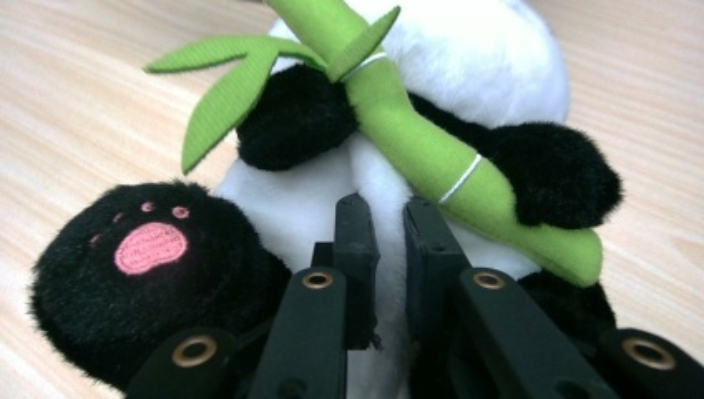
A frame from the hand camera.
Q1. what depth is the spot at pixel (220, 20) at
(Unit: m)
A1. 0.270 m

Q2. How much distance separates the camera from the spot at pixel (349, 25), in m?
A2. 0.125 m

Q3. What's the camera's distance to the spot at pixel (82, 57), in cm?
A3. 25.6 cm

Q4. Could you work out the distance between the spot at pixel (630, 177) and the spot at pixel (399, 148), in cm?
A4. 18.7 cm

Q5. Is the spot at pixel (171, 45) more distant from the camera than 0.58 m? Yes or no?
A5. No

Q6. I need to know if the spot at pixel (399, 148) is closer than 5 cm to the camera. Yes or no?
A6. No

